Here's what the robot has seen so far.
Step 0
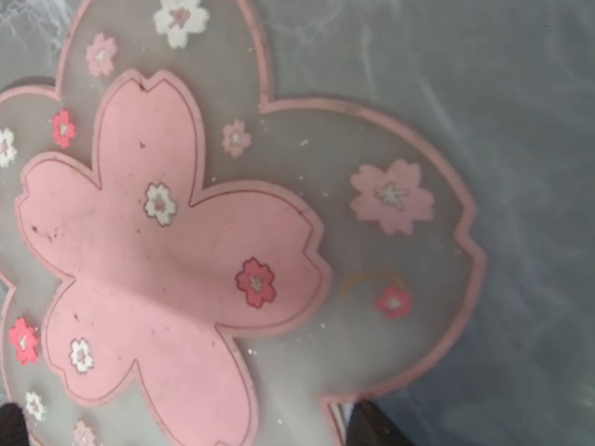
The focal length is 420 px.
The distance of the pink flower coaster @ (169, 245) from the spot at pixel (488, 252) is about 7.2 cm.
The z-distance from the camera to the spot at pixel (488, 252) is 9.5 cm.
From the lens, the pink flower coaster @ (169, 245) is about 11.1 cm away.
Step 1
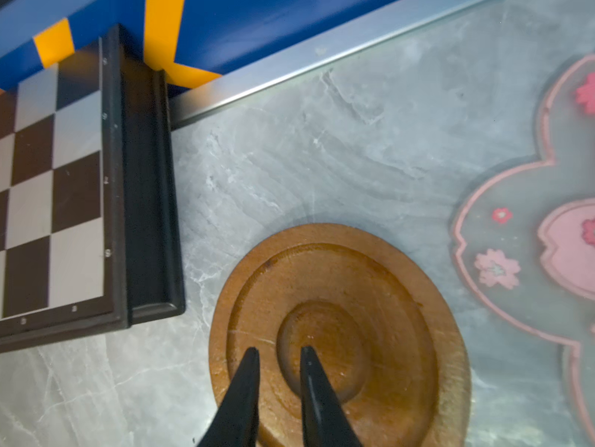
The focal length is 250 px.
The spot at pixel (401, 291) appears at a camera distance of 10.8 cm.
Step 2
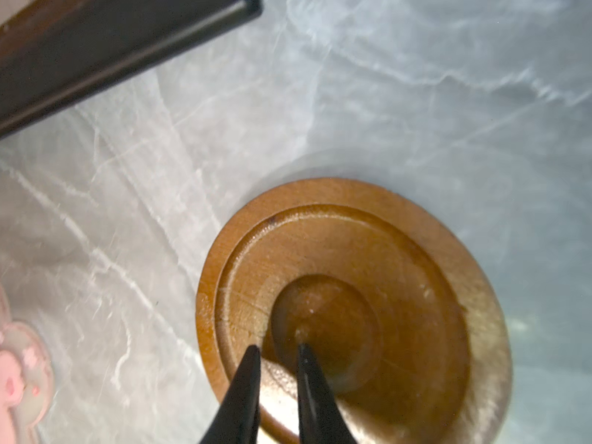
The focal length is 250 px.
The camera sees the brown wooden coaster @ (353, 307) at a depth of 9.1 cm.
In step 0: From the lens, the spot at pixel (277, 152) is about 10.1 cm away.
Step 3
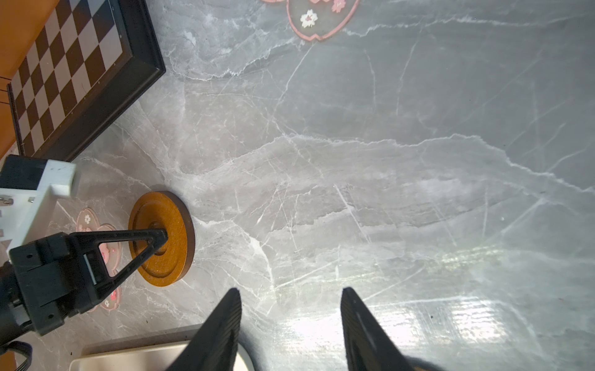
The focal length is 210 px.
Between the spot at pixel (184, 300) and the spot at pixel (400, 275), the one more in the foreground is the spot at pixel (400, 275).
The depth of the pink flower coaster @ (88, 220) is 33.1 cm.
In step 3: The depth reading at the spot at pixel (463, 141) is 14.4 cm.
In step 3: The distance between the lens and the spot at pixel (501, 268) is 13.7 cm.
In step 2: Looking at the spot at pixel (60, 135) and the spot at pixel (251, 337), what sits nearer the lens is the spot at pixel (251, 337).
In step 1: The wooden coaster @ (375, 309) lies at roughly 11.0 cm from the camera.
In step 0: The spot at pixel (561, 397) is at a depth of 9.7 cm.
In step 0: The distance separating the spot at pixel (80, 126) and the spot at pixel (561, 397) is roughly 12.6 cm.
